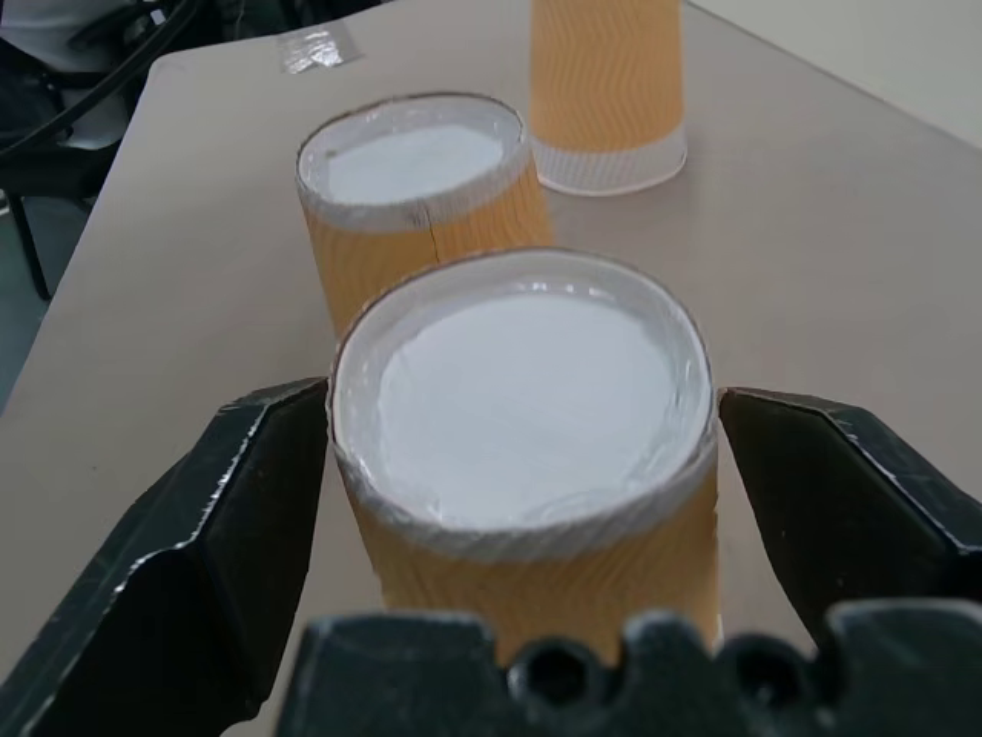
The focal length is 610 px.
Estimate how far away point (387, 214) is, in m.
0.12
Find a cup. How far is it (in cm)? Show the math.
Position in the image: (523, 410)
Edges: (337, 459), (715, 452)
Span in pixels = sqrt((715 - 337)**2 + (459 - 452)**2) = 378 px
Physical span ~ 4.6 cm
Depth = focal length * physical span / span in pixels = 610 * 4.6 / 378 = 7.4 cm
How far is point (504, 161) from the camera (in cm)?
13.1
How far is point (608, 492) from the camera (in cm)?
7.1
